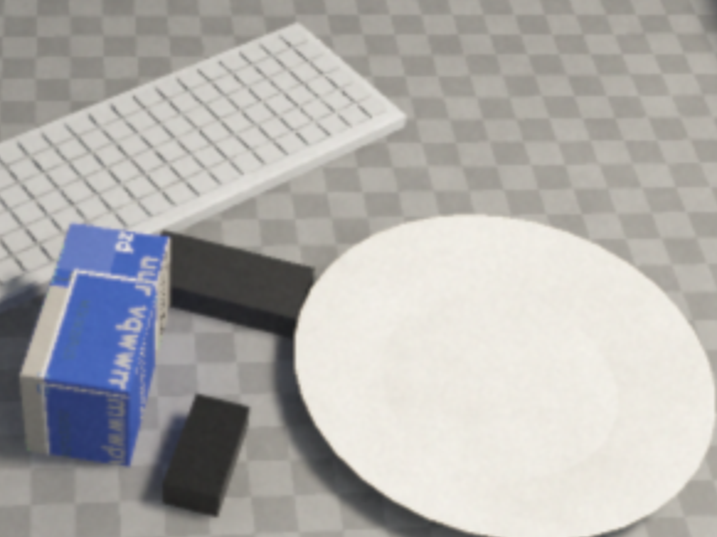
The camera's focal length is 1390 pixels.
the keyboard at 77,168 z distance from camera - 0.948 meters
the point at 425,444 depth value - 0.838 meters
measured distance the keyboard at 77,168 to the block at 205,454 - 0.257 meters
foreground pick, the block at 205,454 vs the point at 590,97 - The block at 205,454
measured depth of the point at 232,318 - 0.887 meters
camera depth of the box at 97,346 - 0.771 meters
